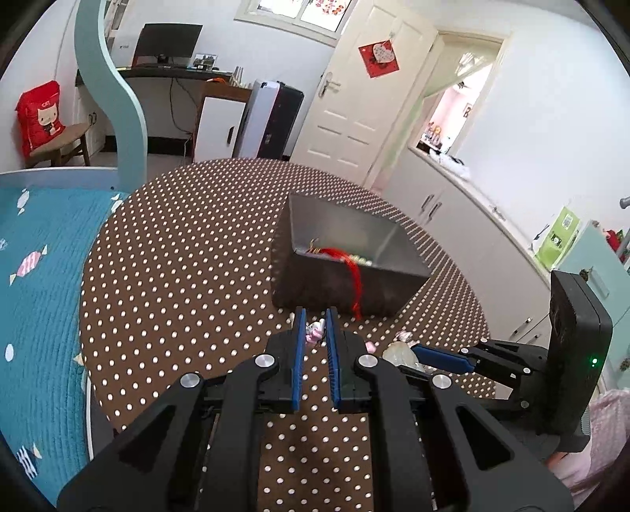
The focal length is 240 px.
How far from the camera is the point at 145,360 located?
13.0cm

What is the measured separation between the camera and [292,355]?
0.084 m

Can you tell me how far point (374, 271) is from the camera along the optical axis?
0.653 feet

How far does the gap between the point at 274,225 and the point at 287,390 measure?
0.252m

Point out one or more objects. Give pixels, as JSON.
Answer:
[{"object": "pink charm", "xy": [316, 333]}]

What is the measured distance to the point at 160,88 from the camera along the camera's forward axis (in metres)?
1.343

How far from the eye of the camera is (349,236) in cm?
29.0

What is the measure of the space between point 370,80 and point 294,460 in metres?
2.359

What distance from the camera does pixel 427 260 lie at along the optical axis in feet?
1.291

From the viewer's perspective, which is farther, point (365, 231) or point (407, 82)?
point (407, 82)

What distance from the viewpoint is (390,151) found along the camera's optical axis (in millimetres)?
2280

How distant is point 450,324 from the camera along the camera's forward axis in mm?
285

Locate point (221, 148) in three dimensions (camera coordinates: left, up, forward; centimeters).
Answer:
(61.8, 69.4, 140.0)

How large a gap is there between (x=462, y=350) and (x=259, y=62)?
2.168 meters

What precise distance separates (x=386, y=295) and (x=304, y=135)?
208.3 centimetres

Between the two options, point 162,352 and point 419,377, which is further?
point 162,352

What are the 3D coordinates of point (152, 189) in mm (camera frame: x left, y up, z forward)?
(221, 87, 264)

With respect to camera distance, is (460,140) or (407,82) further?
(407,82)
